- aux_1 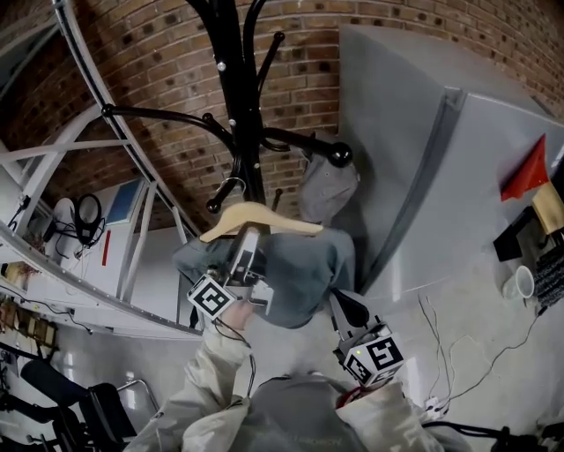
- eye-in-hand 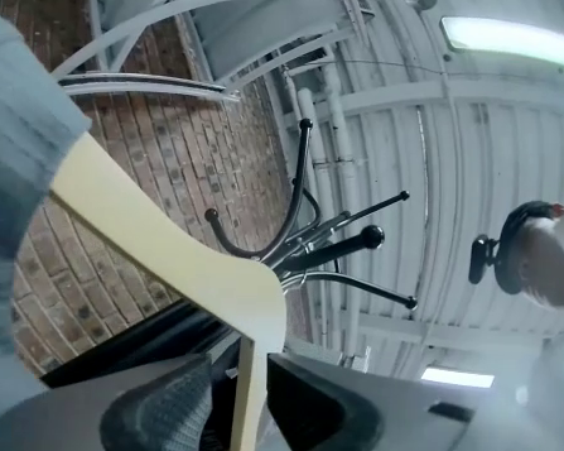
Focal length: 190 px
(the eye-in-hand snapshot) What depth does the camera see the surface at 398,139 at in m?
1.37 m
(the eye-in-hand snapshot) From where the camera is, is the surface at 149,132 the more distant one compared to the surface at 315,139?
no
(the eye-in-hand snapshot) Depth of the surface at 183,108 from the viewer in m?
0.68 m
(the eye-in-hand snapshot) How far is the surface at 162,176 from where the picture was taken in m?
0.59 m
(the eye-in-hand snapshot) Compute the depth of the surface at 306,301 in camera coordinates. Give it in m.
1.70 m
